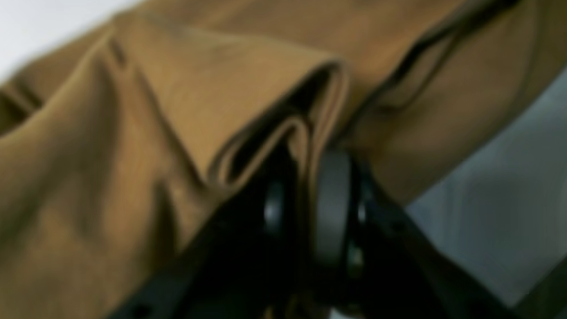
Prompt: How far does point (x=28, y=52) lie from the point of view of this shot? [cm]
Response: 14.2

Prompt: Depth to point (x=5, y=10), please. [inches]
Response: 5.5

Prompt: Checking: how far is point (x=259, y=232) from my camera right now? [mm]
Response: 93

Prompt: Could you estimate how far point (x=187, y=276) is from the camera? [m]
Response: 0.072

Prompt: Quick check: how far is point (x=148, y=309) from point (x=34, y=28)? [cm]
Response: 12.1

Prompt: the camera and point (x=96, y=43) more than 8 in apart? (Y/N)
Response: N.

